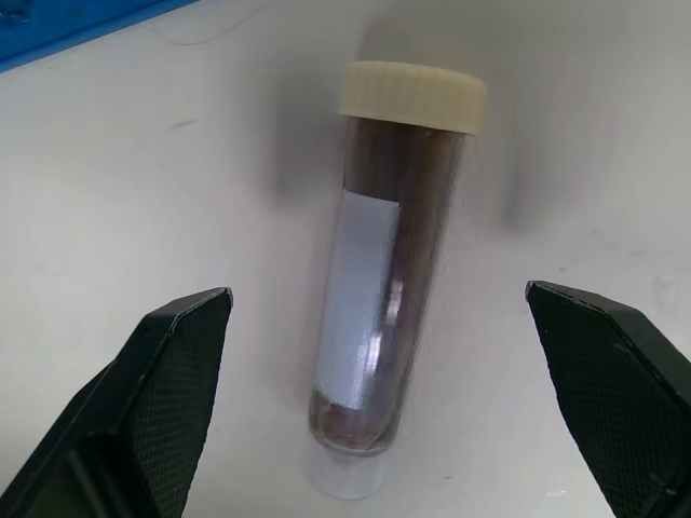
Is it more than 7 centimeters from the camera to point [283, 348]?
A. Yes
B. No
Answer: A
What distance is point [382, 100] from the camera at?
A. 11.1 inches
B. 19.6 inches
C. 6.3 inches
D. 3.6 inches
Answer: D
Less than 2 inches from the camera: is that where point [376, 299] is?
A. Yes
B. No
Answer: B
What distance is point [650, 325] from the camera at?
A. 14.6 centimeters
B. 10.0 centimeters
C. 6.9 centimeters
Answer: C
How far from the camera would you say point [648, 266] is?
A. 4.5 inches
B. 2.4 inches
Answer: A
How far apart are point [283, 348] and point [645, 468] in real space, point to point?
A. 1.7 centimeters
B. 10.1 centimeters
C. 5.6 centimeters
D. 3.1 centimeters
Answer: B
